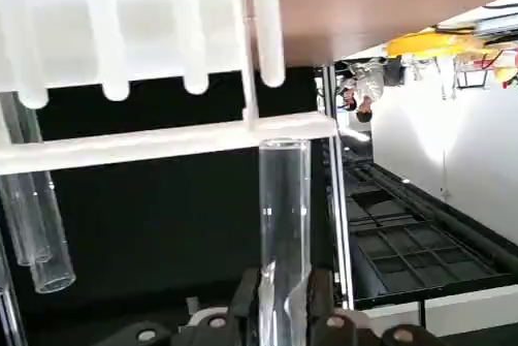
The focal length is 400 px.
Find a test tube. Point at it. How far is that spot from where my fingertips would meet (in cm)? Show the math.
Where the fingertips would meet: at (289, 290), depth ≈ 15.6 cm
Test tube: at (284, 167), depth ≈ 13.5 cm
Forward = object depth - fingertip depth = 13.5 - 15.6 = -2.1 cm
Right of the fingertips ≈ -0.1 cm
Down from the fingertips ≈ -4.8 cm
Total distance = √(forward² + right² + down²) = √((-2.1)² + (-0.1)² + (-4.8)²) = 5.2 cm
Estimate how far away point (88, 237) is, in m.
1.350
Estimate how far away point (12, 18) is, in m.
0.137
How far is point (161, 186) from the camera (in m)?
1.369
